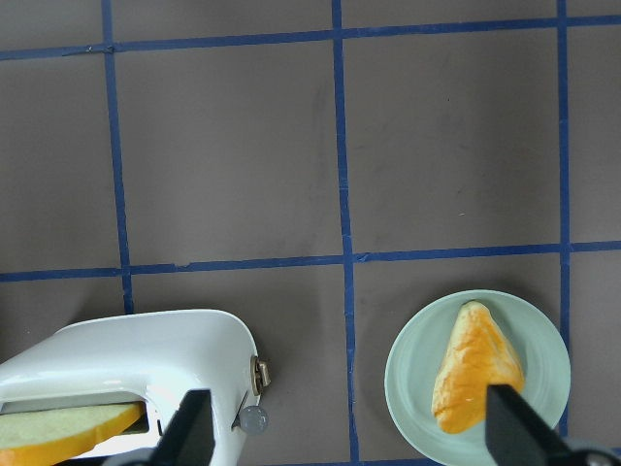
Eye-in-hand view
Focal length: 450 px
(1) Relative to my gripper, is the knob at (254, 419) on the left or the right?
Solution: left
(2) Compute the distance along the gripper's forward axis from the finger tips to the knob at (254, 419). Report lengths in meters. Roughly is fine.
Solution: about 0.20 m
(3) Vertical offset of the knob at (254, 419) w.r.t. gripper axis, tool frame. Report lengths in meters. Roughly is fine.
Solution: down by 0.11 m
